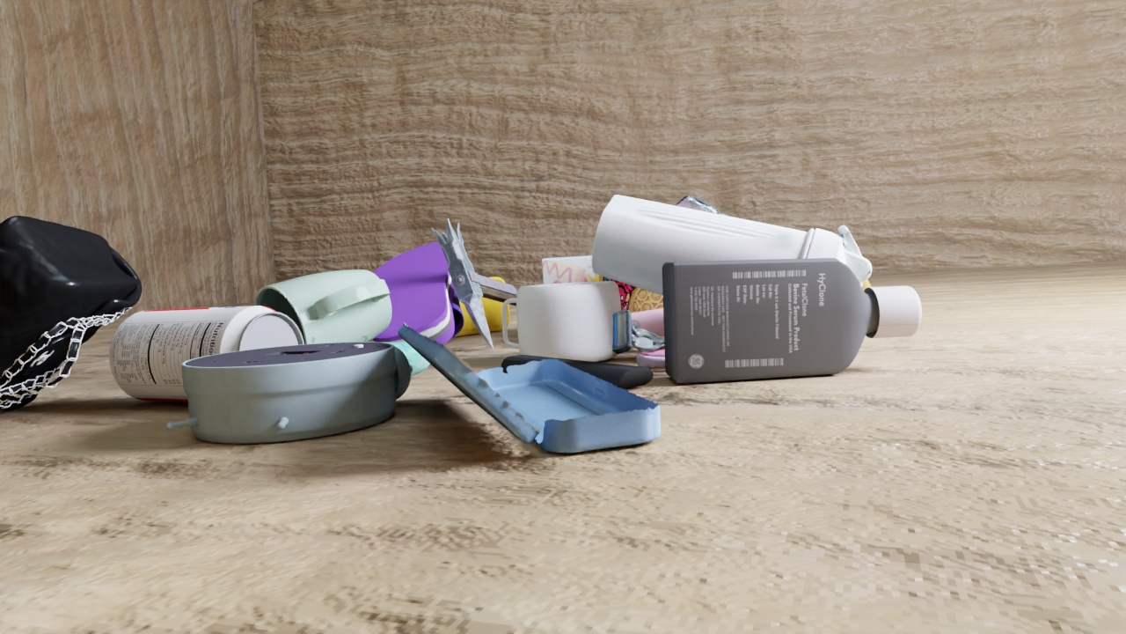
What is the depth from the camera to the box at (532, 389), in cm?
46.4
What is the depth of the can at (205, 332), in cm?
59.2
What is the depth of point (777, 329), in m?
0.55
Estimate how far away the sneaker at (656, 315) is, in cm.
83.5
